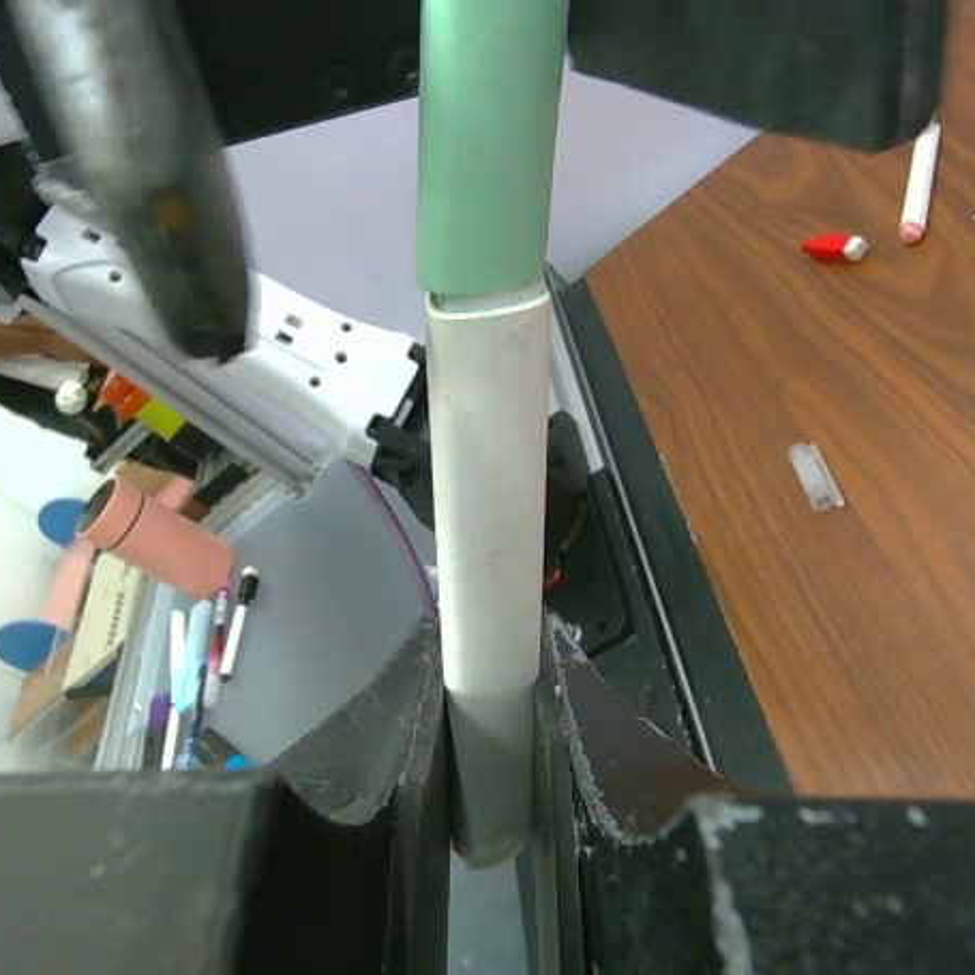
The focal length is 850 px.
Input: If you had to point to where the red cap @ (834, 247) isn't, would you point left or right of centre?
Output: left
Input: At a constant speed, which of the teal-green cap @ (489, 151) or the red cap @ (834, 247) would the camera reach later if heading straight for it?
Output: the red cap
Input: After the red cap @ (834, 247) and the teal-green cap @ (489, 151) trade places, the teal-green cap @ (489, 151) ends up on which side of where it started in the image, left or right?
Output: right
